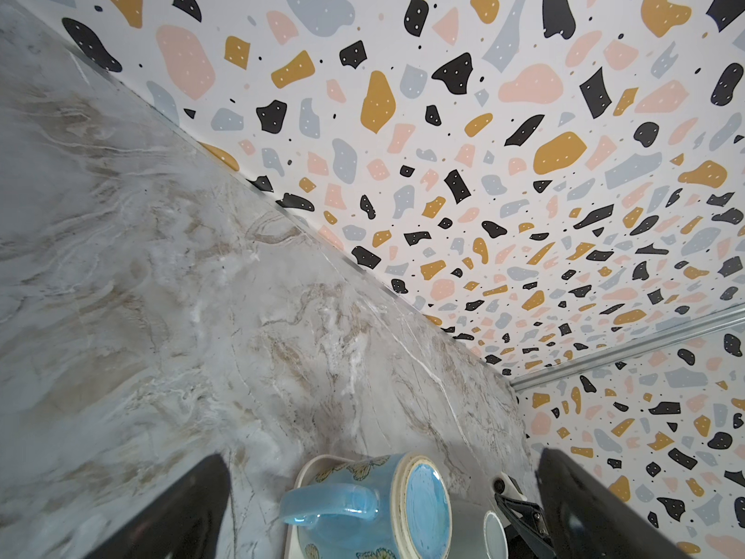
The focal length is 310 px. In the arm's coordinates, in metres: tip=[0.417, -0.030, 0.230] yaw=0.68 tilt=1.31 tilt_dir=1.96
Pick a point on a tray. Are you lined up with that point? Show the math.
Tray: pixel (323, 460)
Where the gripper would land if it went straight down: (129, 540)
Offset right in the image: about 0.141 m
Offset up in the image: about 0.070 m
Image right, in the arm's axes = (cos(yaw), sin(yaw)) = (cos(0.68), sin(0.68)) = (0.778, 0.629)
Image up, in the arm's axes = (-sin(yaw), cos(yaw)) = (-0.629, 0.778)
Move = offset right * image right + offset up * image up = 0.141 * (0.778, 0.629) + 0.070 * (-0.629, 0.778) = (0.066, 0.143) m
New position = tip + move = (0.417, -0.030) + (0.066, 0.143) = (0.483, 0.113) m
Length of the move = sqrt(0.066^2 + 0.143^2) = 0.157 m
Lined up (within 0.02 m)? 0.157 >= 0.02, so no
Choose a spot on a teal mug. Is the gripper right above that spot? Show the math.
Teal mug: pixel (370, 509)
Where the gripper would land if it went straight down: (129, 540)
Offset right in the image: about 0.123 m
Offset up in the image: about 0.018 m
Image right, in the arm's axes = (cos(yaw), sin(yaw)) = (cos(0.68), sin(0.68)) = (0.778, 0.629)
Image up, in the arm's axes = (-sin(yaw), cos(yaw)) = (-0.629, 0.778)
Move = offset right * image right + offset up * image up = 0.123 * (0.778, 0.629) + 0.018 * (-0.629, 0.778) = (0.084, 0.091) m
New position = tip + move = (0.417, -0.030) + (0.084, 0.091) = (0.501, 0.061) m
Length of the move = sqrt(0.084^2 + 0.091^2) = 0.124 m
Lined up (within 0.02 m)? 0.124 >= 0.02, so no
